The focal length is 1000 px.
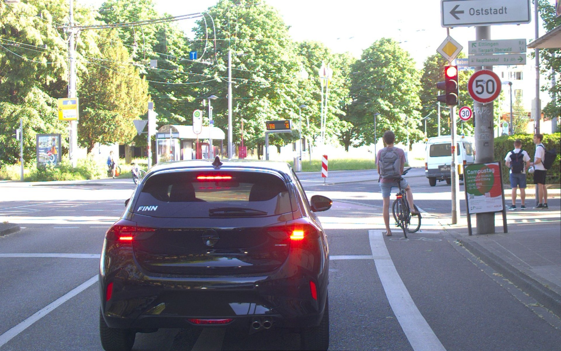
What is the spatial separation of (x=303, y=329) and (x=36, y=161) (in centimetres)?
5720

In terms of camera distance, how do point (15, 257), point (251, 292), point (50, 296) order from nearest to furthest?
point (251, 292) < point (50, 296) < point (15, 257)

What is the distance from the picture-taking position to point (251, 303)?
22.7 feet

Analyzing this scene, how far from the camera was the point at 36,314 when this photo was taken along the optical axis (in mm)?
9417

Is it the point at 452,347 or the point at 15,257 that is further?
the point at 15,257

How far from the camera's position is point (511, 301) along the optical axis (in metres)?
10.2

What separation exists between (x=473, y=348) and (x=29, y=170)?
53450 millimetres

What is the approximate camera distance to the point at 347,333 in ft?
27.8

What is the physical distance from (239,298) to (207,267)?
11.9 inches

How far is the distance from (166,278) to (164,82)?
69.6 m

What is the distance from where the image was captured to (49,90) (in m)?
60.2

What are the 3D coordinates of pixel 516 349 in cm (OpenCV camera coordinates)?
(185, 137, 780)

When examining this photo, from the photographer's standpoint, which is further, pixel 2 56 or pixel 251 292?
pixel 2 56

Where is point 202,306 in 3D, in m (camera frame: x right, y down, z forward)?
(-0.53, 0.92, 6.91)

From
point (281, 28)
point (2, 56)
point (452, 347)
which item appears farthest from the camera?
point (281, 28)

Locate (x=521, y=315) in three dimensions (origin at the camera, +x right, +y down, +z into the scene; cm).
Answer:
(227, 133, 935)

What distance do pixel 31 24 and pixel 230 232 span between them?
5317 centimetres

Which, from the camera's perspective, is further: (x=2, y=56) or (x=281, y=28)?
(x=281, y=28)

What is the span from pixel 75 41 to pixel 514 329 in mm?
43733

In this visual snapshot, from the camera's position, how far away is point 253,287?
6.88 meters

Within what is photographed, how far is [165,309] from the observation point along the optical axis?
6975 mm

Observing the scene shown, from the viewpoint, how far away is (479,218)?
22653 mm

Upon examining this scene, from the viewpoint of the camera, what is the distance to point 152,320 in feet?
22.8
